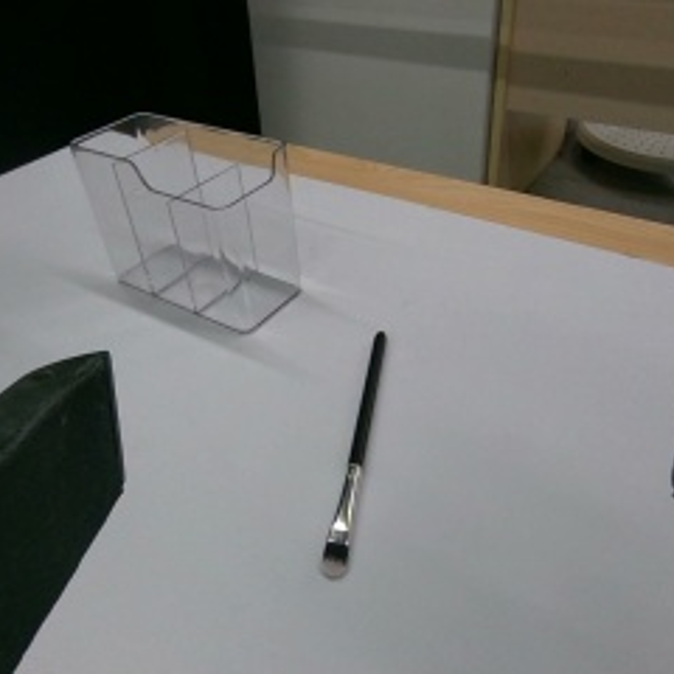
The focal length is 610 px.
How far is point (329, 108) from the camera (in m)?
1.71
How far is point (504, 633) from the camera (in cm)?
22.5
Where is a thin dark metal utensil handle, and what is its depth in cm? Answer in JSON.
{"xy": [377, 344], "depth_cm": 35.0}
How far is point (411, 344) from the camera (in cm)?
35.7
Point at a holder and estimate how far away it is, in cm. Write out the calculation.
Pixel: (183, 178)
Edges: (174, 120), (198, 313)
Size in the image = √((198 - 174)² + (313 - 120)²) = 194 px
Physical size ≈ 12.5 cm
Depth = focal length · physical size / size in the image = 610 · 12.5 / 194 = 39.3 cm
